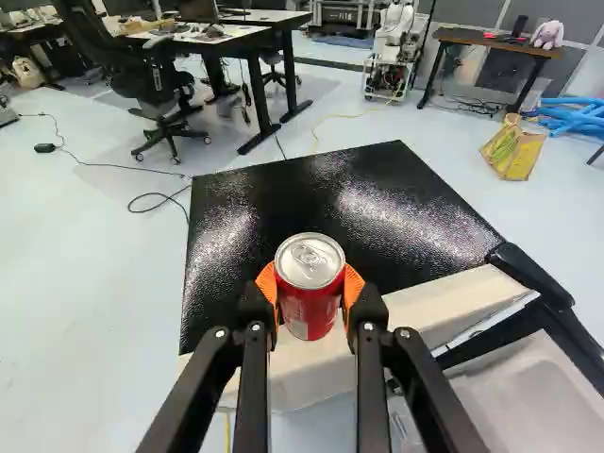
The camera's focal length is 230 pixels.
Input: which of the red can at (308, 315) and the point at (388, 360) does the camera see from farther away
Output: The red can at (308, 315) is further.
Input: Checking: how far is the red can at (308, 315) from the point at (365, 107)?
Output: About 2899 mm.
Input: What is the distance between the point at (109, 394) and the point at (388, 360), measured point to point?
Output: I'd say 1263 mm.
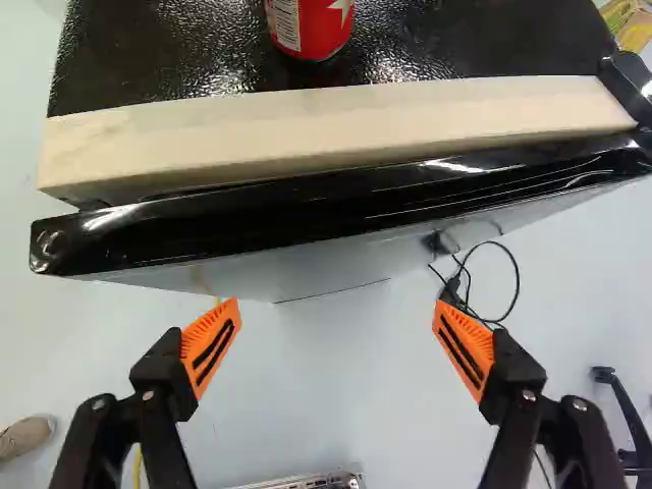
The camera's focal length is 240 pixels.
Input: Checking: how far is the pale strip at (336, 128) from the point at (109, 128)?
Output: About 143 mm.
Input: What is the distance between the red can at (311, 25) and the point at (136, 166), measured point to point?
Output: I'd say 137 mm.
